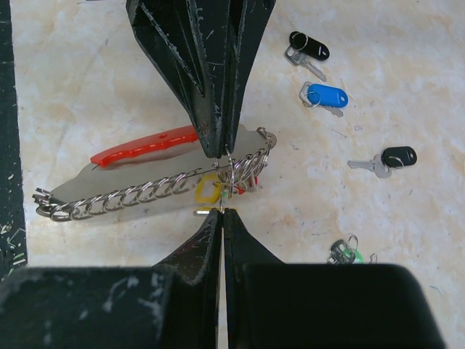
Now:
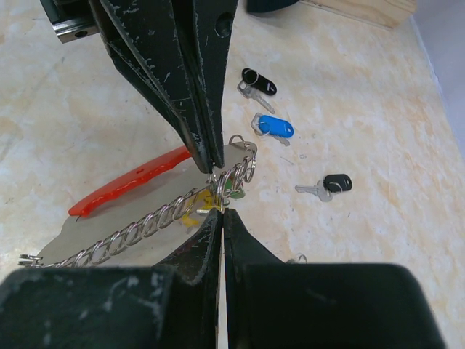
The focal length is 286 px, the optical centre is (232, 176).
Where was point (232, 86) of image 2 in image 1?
[279, 54]
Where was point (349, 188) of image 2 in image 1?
[413, 162]
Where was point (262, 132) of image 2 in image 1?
[312, 103]
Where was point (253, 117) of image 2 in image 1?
[301, 87]
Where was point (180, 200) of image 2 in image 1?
moved
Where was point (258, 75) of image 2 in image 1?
[307, 39]
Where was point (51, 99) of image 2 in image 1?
[98, 83]
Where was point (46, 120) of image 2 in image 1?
[94, 104]
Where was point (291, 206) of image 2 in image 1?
[343, 184]
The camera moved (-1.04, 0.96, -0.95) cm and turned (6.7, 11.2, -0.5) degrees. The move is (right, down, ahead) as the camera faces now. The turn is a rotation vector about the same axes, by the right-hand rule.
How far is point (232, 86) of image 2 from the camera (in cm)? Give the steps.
In image 1: (279, 54)
Lens distortion: small
With the camera's turn undone = (279, 54) rotated by (-6.7, -11.2, 0.5) degrees = (223, 93)
Disparity in x = 223 - 232 = -9 px, too small to triangulate
Depth by eye ~ 31.9 cm
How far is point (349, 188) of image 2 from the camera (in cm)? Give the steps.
In image 1: (413, 162)
Lens distortion: small
With the camera's turn undone = (413, 162) rotated by (-6.7, -11.2, 0.5) degrees = (343, 197)
Disparity in y = 197 - 188 = 9 px, too small to triangulate
Depth by eye ~ 35.3 cm
